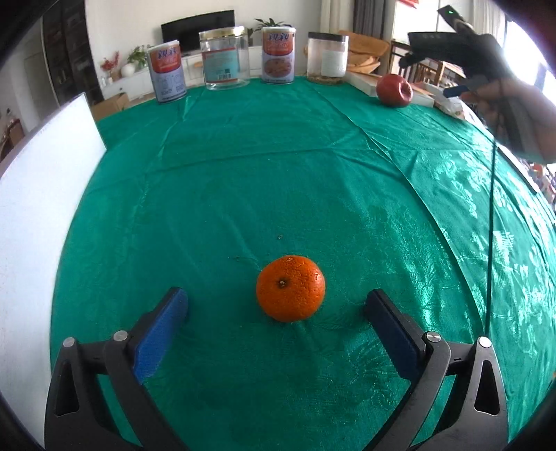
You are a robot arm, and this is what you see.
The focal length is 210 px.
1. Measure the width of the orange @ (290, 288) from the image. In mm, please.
33mm
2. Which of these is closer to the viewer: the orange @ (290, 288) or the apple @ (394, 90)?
The orange
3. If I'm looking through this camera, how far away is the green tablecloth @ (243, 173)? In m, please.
0.176m
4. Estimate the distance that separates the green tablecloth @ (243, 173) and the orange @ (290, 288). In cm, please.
11.6cm
